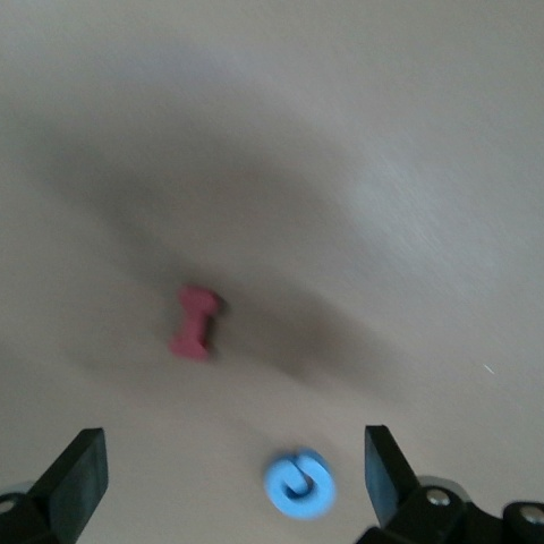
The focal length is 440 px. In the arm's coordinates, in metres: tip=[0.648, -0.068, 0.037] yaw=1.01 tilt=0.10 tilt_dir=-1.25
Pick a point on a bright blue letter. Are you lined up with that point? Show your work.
Bright blue letter: at (299, 486)
Spot straight below the gripper: (246, 386)
Error right in the image ~ 0.025 m
Error up in the image ~ -0.049 m
Image right, in the arm's axes = (cos(yaw), sin(yaw)) = (cos(1.01), sin(1.01)) = (0.532, 0.847)
Image up, in the arm's axes = (-sin(yaw), cos(yaw)) = (-0.847, 0.532)
Move = error right * image right + error up * image up = 0.025 * (0.532, 0.847) + (-0.049) * (-0.847, 0.532) = (0.055, -0.005) m
New position = tip + move = (0.648, -0.068) + (0.055, -0.005) = (0.703, -0.073) m
Length of the move = sqrt(0.055**2 + (-0.005)**2) = 0.055 m
Lined up (within 0.02 m)? 0.055 >= 0.02, so no
